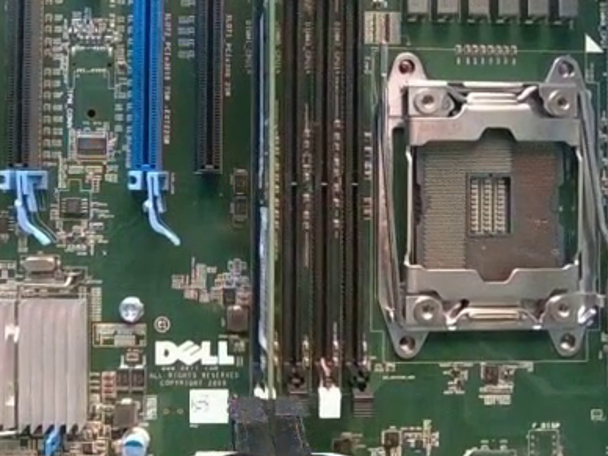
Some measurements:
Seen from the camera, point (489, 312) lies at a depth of 21.9cm.
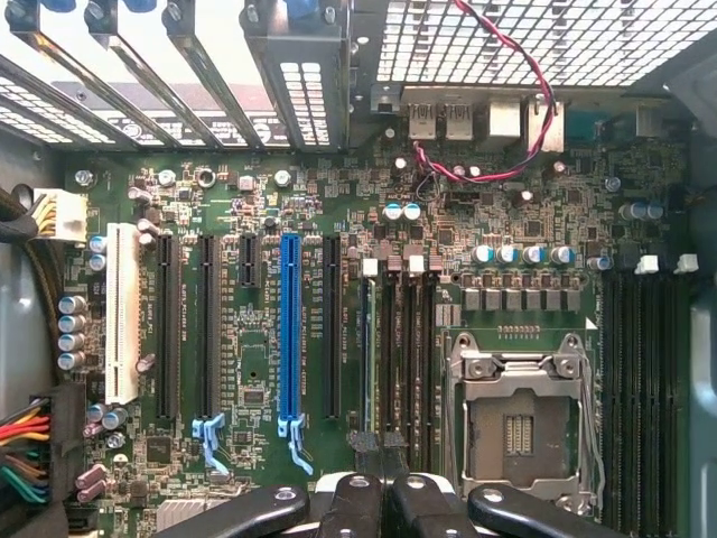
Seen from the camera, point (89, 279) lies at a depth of 22.3cm.
